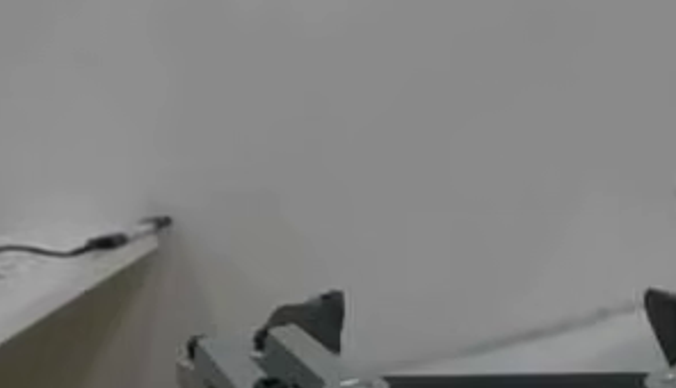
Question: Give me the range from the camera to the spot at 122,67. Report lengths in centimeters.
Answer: 79.3

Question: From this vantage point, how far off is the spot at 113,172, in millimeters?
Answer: 817

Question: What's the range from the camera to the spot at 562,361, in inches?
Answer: 27.3

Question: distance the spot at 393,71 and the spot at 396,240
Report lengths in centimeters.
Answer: 17.2

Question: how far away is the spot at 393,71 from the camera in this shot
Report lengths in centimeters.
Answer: 74.2

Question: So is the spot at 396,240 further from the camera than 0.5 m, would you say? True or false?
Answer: true

